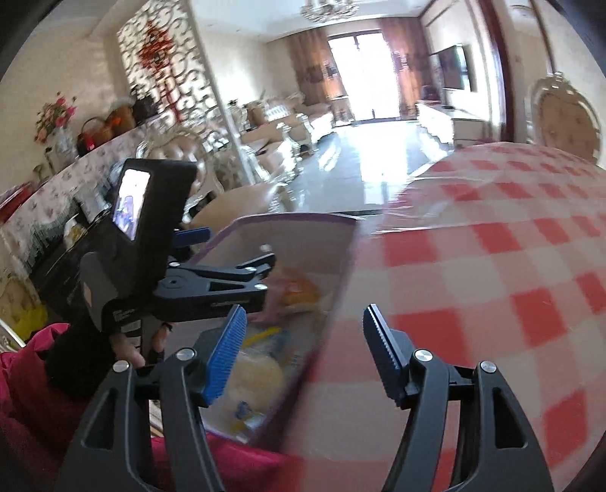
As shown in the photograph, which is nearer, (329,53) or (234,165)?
(234,165)

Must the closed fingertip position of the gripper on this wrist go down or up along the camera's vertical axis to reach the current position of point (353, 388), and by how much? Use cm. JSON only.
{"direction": "down", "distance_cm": 5.9}

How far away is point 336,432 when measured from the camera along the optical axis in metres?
0.117

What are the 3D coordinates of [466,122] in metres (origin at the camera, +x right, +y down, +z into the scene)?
(1.988, -1.578, 2.015)

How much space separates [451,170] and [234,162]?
1646 mm

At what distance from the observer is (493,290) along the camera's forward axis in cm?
15.8

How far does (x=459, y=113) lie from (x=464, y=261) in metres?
3.514

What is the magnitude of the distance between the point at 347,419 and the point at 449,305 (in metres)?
0.122

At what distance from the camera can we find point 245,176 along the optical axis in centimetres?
173.6

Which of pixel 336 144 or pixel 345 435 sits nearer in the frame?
pixel 345 435

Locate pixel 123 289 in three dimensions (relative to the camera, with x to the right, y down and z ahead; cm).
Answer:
(-11.1, 2.3, 10.9)

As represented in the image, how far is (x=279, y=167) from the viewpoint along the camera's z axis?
2.211m

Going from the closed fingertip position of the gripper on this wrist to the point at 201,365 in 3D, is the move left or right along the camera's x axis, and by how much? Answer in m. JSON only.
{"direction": "left", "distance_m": 0.038}

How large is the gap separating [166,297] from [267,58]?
17.685ft

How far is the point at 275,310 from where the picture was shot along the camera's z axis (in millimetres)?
330

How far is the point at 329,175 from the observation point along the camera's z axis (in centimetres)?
253.2

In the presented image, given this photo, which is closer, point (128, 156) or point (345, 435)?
point (345, 435)

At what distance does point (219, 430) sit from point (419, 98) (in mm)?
5527

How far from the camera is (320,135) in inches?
143.37

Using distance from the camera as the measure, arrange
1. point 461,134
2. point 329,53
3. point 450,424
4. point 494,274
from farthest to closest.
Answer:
point 329,53, point 461,134, point 494,274, point 450,424

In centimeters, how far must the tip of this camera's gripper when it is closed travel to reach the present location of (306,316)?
22.8

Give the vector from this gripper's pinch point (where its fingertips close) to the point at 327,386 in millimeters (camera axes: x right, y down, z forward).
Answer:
(15, 61, 18)

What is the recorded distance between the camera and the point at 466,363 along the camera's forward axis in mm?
124

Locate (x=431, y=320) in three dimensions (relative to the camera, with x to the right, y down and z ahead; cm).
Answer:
(10.2, 5.6, 16.2)

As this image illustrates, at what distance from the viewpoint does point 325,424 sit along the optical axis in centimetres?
12.4

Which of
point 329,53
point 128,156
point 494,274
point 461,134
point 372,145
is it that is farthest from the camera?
point 329,53

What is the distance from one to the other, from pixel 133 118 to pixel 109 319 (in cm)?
201.0
